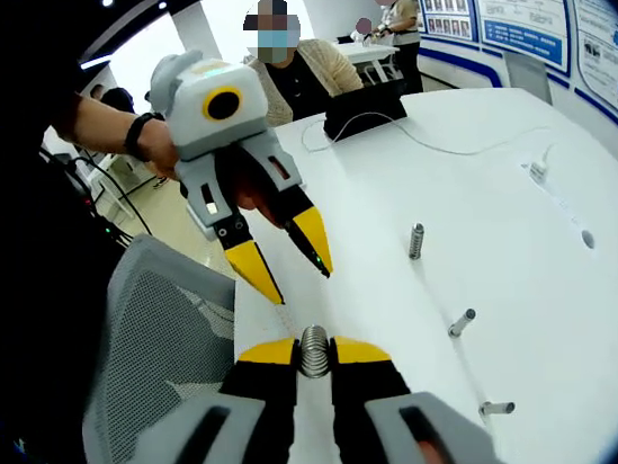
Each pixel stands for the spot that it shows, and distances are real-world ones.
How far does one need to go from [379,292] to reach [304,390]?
146mm

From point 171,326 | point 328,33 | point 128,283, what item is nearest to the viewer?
point 128,283

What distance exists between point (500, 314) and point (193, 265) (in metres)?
0.405

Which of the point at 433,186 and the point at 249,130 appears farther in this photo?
the point at 433,186

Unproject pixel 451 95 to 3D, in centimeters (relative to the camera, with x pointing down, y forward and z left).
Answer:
(-46.6, 60.1, -48.5)

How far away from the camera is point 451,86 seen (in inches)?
91.86

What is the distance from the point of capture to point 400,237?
0.316 metres

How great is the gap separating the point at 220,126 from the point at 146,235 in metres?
0.200

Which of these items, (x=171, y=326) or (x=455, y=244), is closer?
(x=171, y=326)

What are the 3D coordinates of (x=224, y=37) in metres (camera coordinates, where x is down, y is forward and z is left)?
(-3.391, 2.920, 1.517)

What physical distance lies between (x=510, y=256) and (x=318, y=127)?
0.565m

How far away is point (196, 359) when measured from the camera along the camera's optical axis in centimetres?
26.0

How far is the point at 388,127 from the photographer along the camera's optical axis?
52.9 centimetres

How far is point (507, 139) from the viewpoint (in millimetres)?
390

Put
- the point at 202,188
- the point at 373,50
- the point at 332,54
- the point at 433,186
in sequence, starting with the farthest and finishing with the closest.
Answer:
the point at 373,50
the point at 332,54
the point at 433,186
the point at 202,188

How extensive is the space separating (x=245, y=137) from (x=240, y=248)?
0.296ft

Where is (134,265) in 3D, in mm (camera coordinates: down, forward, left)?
(42, 232, 214)

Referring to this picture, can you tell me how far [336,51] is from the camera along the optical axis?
0.622 m

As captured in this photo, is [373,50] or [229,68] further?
[373,50]

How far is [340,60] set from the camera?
0.637 metres

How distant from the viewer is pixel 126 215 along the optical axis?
2.517 m

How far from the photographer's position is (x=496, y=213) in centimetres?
28.6

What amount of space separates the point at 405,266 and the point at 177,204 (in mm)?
2494
